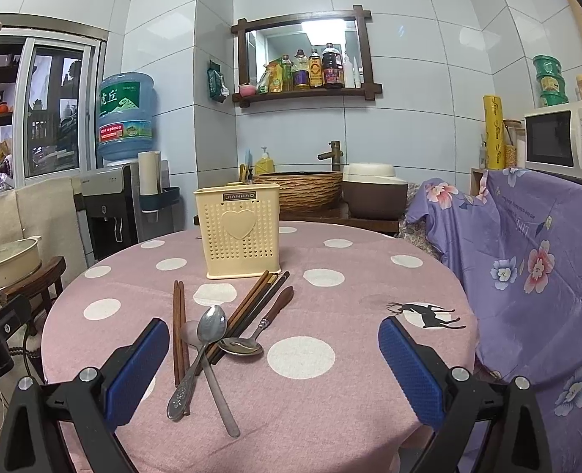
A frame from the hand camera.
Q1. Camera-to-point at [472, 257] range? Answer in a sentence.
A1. Looking through the camera, the point at [472, 257] is about 70.2 cm away.

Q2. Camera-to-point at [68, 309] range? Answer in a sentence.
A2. Looking through the camera, the point at [68, 309] is about 30.3 cm away.

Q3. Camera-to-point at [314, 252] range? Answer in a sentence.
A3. Looking through the camera, the point at [314, 252] is about 55.8 cm away.

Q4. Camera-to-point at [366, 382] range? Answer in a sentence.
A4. Looking through the camera, the point at [366, 382] is about 21.0 cm away.

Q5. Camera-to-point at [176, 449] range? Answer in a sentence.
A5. Looking through the camera, the point at [176, 449] is about 13.3 cm away.

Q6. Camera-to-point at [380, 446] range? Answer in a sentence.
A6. Looking through the camera, the point at [380, 446] is about 14.0 cm away.

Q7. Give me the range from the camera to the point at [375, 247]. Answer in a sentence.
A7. The estimated depth of the point at [375, 247] from the camera is 58.2 cm.

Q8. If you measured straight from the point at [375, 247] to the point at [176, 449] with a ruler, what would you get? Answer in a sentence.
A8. In the real scene, the point at [375, 247] and the point at [176, 449] are separated by 54.6 cm, point to point.

